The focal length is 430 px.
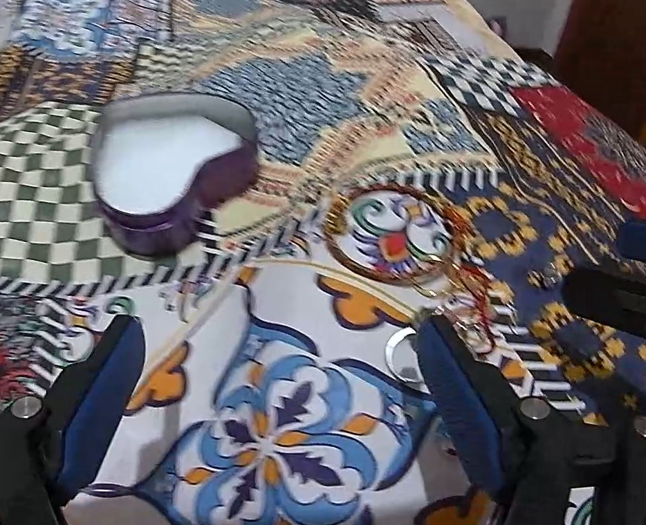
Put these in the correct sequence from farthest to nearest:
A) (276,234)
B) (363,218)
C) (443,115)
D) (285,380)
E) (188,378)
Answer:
(443,115)
(276,234)
(363,218)
(188,378)
(285,380)

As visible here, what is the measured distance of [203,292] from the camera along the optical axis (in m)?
0.20

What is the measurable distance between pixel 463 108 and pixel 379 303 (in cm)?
17.0

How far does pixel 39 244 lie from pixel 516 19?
221.3cm

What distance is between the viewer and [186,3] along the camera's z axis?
508 mm

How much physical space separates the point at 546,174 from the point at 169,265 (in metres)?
0.24

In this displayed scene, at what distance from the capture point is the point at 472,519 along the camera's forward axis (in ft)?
0.34

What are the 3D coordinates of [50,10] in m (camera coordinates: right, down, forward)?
(-0.324, -0.296, 0.365)

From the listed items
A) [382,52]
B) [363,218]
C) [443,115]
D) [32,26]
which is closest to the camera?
[363,218]

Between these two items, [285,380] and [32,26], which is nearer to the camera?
[285,380]

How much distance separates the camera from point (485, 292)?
0.561 feet

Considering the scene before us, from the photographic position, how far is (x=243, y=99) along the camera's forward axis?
27.7 cm

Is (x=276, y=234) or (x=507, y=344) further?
(x=276, y=234)

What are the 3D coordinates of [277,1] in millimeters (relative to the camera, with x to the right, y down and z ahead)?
(-66, -418, 588)

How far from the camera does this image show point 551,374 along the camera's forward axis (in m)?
0.14

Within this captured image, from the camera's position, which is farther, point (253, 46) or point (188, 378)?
point (253, 46)

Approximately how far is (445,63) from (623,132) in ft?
0.65

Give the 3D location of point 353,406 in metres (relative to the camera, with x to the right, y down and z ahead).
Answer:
(0.011, 0.048, 0.136)

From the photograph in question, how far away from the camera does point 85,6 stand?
0.40m

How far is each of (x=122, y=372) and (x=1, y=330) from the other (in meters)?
0.13

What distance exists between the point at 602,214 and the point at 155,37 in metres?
0.48

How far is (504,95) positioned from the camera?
313mm

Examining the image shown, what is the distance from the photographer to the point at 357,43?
329 millimetres
